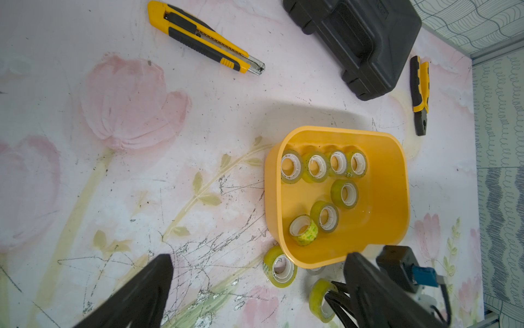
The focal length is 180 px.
the green-printed roll at 344,190 sideways distance from gripper (centimeters): 15.1 right
the yellowish roll at 303,228 lateral position vs fingertips (centimeters): 6.7 right
fingertip plane to the yellowish roll at 303,228 (centimeters): 14.2
forward distance from the gripper tips along the approach axis to the green-printed roll at 344,190 (centimeters): 20.3
